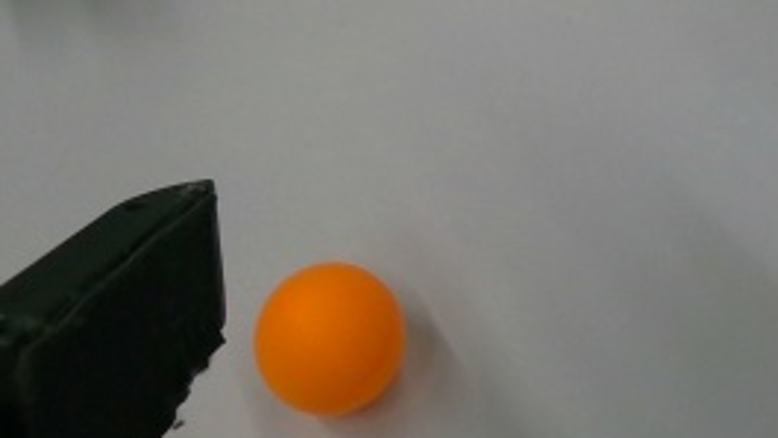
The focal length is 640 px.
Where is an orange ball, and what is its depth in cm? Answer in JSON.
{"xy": [330, 333], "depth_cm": 16.1}
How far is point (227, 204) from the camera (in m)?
0.234
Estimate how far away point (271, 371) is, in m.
0.162
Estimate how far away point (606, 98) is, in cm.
24.9
